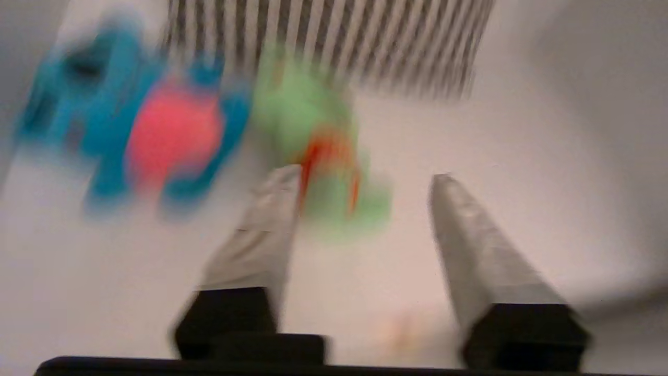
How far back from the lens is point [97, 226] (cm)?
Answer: 27.7 centimetres from the camera.
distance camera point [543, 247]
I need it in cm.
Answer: 40.0 centimetres.
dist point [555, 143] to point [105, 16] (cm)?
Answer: Close to 64.2 centimetres.
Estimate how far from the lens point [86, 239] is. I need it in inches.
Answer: Estimated at 10.6 inches.
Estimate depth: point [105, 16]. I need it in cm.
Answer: Depth: 40.1 centimetres.
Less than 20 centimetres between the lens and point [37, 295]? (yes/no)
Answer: no
